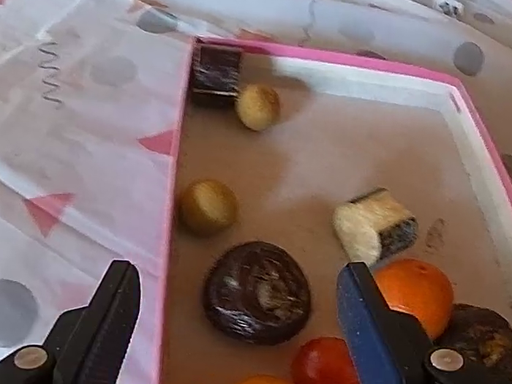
**Let's figure out how wide the dark wrinkled fruit is. [millimetres] Number only.**
43

**What's the camera's distance to the tray in millimetres? Number only.**
268

